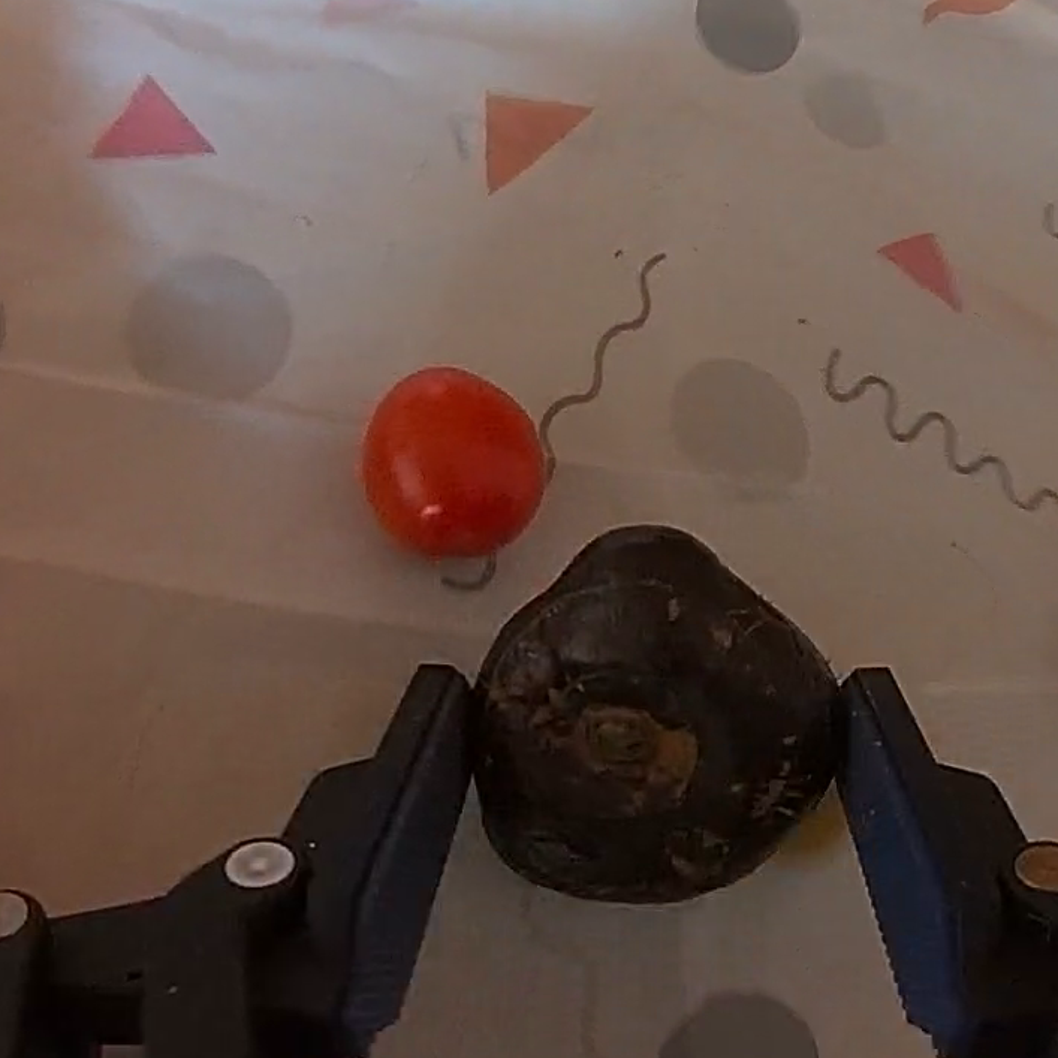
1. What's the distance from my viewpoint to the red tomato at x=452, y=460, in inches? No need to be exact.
About 5 inches.
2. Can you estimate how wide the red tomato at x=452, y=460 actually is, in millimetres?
About 29 millimetres.
